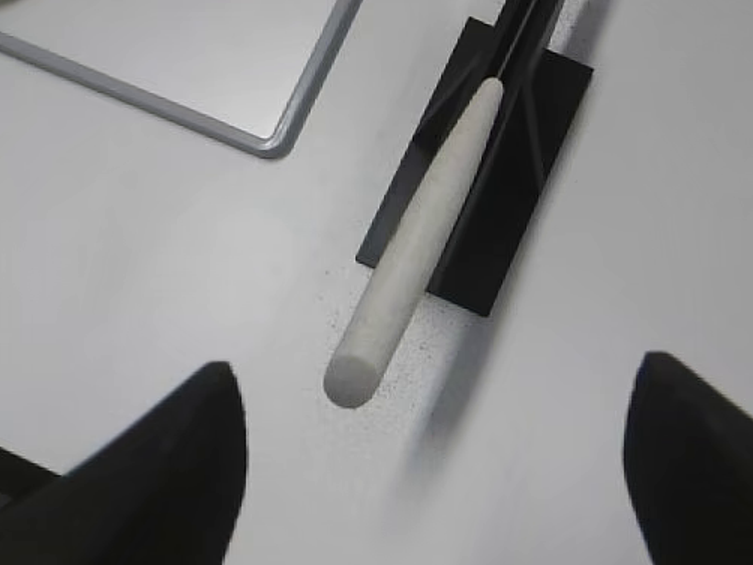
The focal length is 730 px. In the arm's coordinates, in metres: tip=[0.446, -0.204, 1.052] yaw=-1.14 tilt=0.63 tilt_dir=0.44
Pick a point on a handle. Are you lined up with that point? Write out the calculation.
Handle: at (417, 246)
Spot straight below the gripper: (436, 417)
Error right in the image ≈ -0.007 m
Error up in the image ≈ 0.057 m
Image right, in the arm's axes = (cos(yaw), sin(yaw)) = (cos(-1.14), sin(-1.14)) = (0.418, -0.909)
Image up, in the arm's axes = (-sin(yaw), cos(yaw)) = (0.909, 0.418)
Move = error right × image right + error up × image up = -0.007 × (0.418, -0.909) + 0.057 × (0.909, 0.418) = (0.049, 0.030) m
New position = tip + move = (0.446, -0.204) + (0.049, 0.030) = (0.495, -0.174) m
Length of the move = √(0.049² + 0.030²) = 0.057 m
Lined up (within 0.02 m)? 0.057 ≥ 0.02, so no
